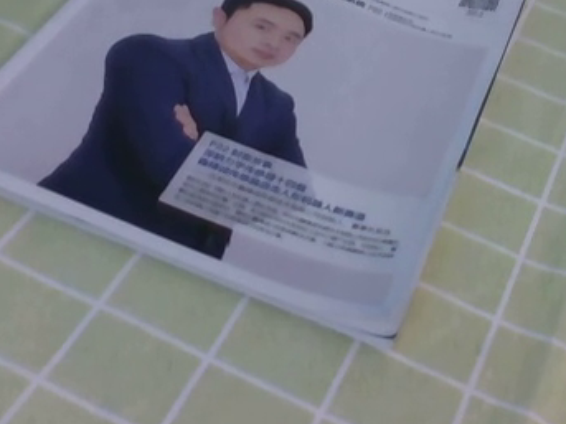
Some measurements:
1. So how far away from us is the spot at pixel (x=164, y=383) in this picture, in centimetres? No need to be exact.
38 cm
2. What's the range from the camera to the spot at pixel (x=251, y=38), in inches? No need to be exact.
20 in
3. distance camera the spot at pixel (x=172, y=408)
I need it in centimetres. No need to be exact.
37 cm
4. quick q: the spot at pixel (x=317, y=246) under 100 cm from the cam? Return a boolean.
true
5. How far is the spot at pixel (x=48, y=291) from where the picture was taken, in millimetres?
398 mm
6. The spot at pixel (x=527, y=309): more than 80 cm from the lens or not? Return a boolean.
false
